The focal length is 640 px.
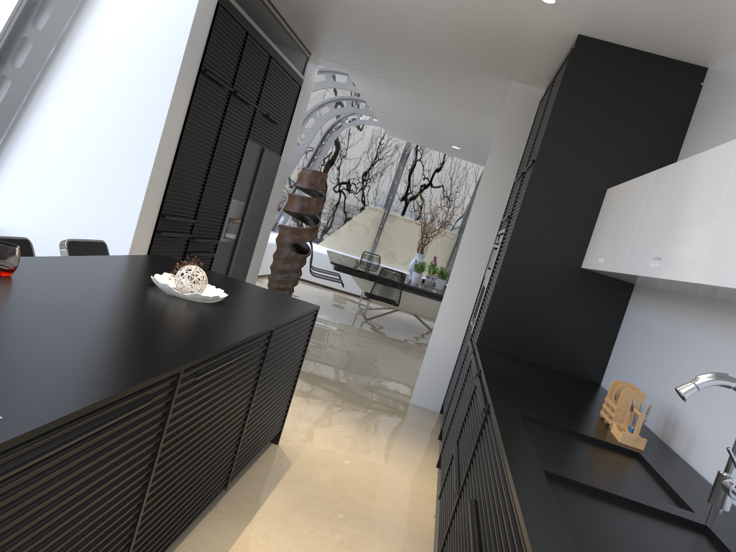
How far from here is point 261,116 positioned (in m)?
5.83

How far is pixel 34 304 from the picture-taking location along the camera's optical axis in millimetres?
1944

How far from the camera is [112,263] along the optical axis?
3.02 metres

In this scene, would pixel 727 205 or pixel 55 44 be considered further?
pixel 55 44

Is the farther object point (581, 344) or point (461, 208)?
point (461, 208)

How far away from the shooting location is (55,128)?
4358mm

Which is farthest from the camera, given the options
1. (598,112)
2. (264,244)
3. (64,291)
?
(264,244)

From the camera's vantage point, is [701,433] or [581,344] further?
[581,344]

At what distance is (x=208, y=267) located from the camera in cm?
570

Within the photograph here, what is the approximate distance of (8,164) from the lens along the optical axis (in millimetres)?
4421

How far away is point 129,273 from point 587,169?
109 inches

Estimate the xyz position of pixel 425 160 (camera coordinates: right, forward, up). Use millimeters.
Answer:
(1081, 11906, 2155)

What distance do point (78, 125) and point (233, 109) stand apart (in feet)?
4.19

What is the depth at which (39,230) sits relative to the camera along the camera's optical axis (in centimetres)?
440

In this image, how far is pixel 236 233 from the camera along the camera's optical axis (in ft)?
20.0

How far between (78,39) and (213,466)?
3.26 metres

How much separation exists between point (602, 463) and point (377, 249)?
10411 millimetres

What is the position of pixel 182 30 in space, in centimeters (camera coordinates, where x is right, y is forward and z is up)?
(-122, 420, 162)

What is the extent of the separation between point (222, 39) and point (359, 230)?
784 centimetres

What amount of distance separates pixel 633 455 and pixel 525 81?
366cm

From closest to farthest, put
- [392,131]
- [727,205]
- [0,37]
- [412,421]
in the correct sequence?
[727,205] < [0,37] < [412,421] < [392,131]

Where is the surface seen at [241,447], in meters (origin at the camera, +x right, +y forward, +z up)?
(-0.57, 2.85, -0.77)

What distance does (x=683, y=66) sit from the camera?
3891mm
